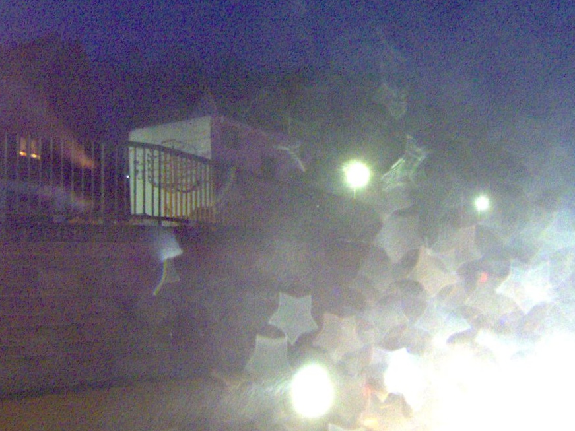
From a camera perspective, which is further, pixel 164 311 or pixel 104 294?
pixel 164 311

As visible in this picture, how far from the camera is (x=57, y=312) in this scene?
271 inches

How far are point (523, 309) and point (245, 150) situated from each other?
10.1 meters

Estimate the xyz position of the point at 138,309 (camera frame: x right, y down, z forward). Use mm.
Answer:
(-1785, 1070, 7610)

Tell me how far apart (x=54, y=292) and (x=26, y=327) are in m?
0.48

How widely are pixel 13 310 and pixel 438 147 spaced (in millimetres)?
34626

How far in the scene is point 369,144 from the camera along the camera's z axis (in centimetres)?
6907

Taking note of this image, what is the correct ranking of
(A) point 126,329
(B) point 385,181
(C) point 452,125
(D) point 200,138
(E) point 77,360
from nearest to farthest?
(E) point 77,360 < (A) point 126,329 < (D) point 200,138 < (C) point 452,125 < (B) point 385,181

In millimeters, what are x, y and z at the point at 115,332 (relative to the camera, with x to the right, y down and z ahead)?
(-2001, 1310, 7376)

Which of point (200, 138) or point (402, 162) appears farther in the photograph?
point (402, 162)

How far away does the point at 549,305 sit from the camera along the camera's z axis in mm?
5554

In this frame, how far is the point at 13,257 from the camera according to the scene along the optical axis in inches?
259

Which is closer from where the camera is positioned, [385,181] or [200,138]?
[200,138]

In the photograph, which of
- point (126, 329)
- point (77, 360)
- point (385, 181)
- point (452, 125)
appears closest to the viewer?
point (77, 360)

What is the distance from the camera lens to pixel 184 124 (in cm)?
1406

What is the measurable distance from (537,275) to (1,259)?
16.5 ft

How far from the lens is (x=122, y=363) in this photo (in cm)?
741

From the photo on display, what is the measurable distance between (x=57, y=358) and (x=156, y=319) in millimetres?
1352

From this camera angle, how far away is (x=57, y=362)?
6816 millimetres

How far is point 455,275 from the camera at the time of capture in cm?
526

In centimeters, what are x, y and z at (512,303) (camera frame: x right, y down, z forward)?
(189, 73, 579)

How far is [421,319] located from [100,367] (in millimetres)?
3965

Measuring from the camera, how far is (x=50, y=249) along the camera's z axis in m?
6.88
